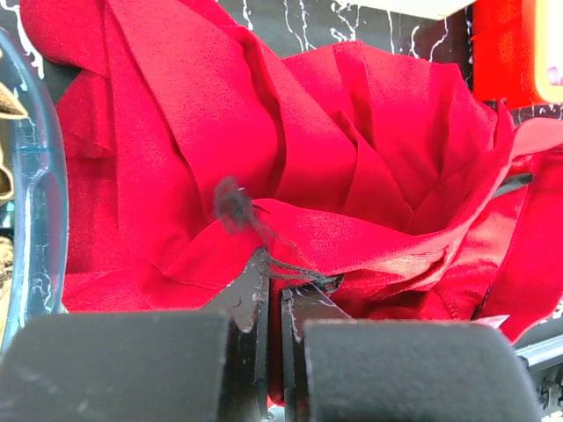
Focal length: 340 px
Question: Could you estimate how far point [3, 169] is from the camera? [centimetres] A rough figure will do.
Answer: Estimated at 16 centimetres.

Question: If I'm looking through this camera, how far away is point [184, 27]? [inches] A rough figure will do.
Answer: I'd say 8 inches.

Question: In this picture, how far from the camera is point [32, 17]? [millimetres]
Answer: The depth is 214 millimetres.

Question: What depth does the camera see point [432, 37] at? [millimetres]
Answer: Roughly 335 millimetres from the viewpoint.

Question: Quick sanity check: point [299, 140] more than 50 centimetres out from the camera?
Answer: nope

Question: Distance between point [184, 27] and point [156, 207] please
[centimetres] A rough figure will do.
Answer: Roughly 11 centimetres in a straight line.

